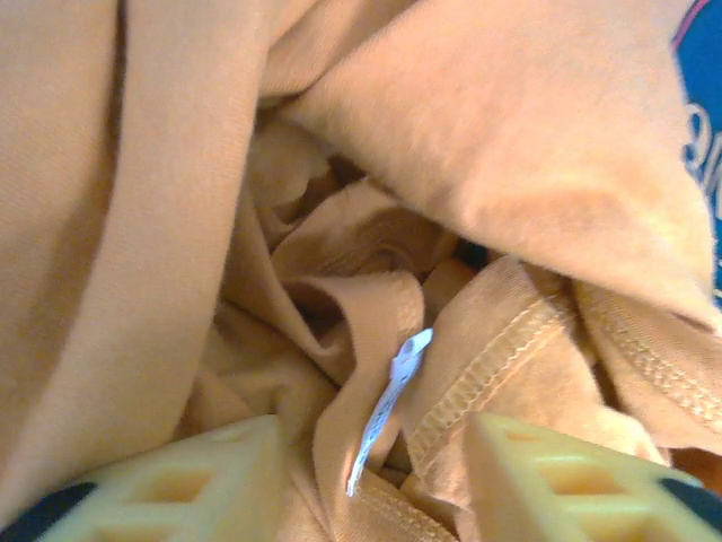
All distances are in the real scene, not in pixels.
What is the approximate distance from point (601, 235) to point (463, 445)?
2.06 inches

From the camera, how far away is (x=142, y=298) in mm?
63

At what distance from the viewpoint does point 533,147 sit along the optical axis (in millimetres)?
87

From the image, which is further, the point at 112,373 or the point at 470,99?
the point at 470,99

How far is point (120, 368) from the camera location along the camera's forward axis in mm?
63

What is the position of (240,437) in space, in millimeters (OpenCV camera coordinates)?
(-22, 29, 78)

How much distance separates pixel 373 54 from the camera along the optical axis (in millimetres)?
81

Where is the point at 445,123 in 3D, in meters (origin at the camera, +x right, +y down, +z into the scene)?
(0.015, -0.029, 0.086)

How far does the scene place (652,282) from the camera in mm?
90

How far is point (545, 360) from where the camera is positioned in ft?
0.328

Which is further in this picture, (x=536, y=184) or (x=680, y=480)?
(x=536, y=184)

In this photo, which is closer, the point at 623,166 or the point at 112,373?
the point at 112,373

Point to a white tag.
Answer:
(389, 395)

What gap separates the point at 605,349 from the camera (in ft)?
0.333

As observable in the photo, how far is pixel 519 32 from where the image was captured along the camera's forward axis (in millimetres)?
86

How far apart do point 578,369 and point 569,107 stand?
2.21 inches

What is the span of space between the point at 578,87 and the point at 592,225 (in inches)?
1.10

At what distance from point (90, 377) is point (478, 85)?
8.3 cm
